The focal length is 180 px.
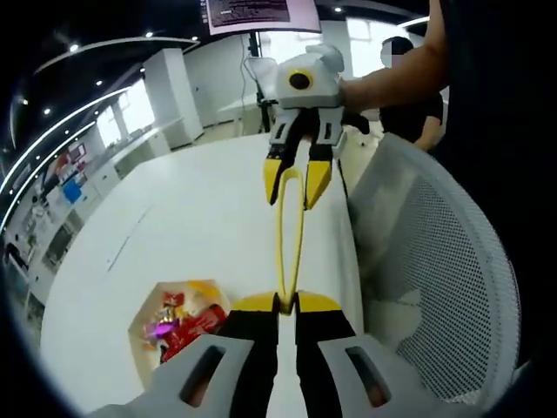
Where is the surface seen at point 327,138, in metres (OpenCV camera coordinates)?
(0.045, -0.077, 0.180)

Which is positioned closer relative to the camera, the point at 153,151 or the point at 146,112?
the point at 153,151

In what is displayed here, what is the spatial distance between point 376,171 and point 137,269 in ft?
1.774

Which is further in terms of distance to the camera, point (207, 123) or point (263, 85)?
point (207, 123)

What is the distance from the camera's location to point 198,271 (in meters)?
0.288

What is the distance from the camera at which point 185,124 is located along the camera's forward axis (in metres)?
3.392

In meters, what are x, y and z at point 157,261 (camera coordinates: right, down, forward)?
(-0.270, 0.106, 0.313)

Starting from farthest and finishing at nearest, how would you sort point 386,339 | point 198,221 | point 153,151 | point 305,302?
1. point 153,151
2. point 198,221
3. point 386,339
4. point 305,302

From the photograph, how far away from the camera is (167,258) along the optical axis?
318mm

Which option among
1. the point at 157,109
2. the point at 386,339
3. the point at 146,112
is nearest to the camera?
the point at 386,339

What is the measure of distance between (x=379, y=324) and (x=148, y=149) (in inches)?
133.33

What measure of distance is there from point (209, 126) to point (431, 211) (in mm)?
5470

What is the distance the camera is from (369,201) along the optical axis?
0.318 metres

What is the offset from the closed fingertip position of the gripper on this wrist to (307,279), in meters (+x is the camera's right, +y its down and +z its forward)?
(0.036, 0.049, 0.129)

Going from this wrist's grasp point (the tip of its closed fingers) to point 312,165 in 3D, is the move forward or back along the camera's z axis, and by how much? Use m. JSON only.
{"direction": "forward", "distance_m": 0.049}

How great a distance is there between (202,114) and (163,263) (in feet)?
17.372

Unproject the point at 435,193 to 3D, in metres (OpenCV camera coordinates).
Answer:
(0.198, -0.024, 0.181)

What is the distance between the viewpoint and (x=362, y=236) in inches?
12.53

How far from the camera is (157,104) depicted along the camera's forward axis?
295.8 cm

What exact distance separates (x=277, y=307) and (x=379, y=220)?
0.836ft

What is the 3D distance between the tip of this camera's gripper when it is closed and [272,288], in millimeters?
141

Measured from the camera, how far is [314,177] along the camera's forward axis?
0.169 m

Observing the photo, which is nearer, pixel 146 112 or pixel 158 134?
pixel 158 134

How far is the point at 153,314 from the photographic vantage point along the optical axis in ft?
0.690

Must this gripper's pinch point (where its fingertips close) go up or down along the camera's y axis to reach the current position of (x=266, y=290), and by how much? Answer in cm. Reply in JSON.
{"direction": "down", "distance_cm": 6.4}

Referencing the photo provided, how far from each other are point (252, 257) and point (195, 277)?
0.362 ft

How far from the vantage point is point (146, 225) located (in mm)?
416
